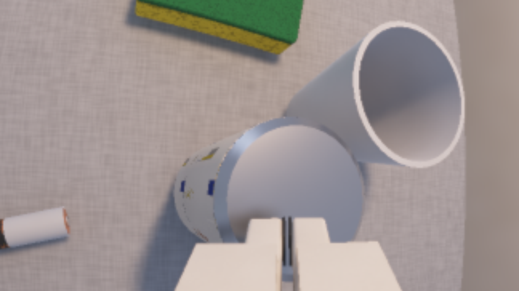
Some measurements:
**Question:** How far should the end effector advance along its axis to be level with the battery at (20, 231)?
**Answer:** Approximately 0.056 m

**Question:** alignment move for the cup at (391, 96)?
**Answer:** Right by 0.071 m; up by 0.034 m

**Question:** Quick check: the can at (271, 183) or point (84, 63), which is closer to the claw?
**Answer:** The can at (271, 183)

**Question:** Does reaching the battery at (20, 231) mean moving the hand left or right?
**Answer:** Left

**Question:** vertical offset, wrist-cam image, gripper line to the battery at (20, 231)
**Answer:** Down by 0.033 m

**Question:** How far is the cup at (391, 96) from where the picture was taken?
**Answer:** Approximately 0.258 m

